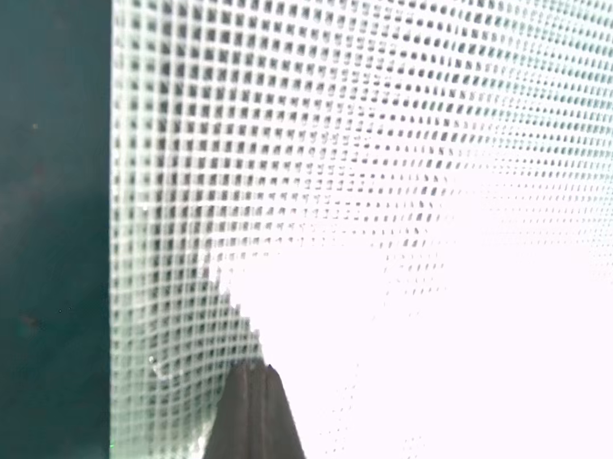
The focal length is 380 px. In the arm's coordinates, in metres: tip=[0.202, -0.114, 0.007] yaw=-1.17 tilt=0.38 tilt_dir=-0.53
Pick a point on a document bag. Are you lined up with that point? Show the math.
Document bag: at (425, 82)
Going straight down, the gripper lands at: (261, 394)
Offset right in the image ≈ 0.039 m
Offset up in the image ≈ 0.071 m
Image right, in the arm's axes = (cos(yaw), sin(yaw)) = (cos(-1.17), sin(-1.17)) = (0.390, -0.921)
Image up, in the arm's axes = (-sin(yaw), cos(yaw)) = (0.921, 0.390)
Move = offset right × image right + offset up × image up = 0.039 × (0.390, -0.921) + 0.071 × (0.921, 0.390) = (0.081, -0.008) m
Target = tip + move = (0.202, -0.114) + (0.081, -0.008) = (0.283, -0.122) m
Length of the move = √(0.081² + (-0.008)²) = 0.081 m
Lined up (within 0.02 m)? 0.081 ≥ 0.02, so no
